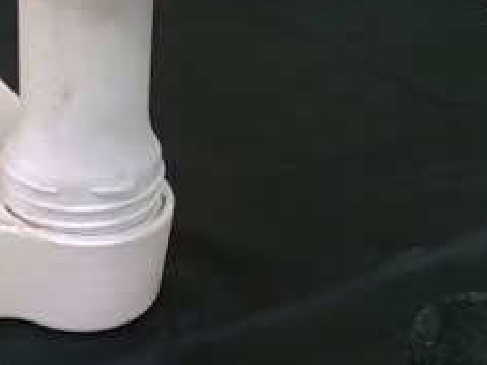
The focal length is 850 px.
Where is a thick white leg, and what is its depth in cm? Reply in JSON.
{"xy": [86, 175], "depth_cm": 22.9}
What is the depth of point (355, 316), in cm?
29.5
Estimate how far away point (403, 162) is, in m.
0.392
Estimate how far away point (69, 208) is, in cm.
23.2
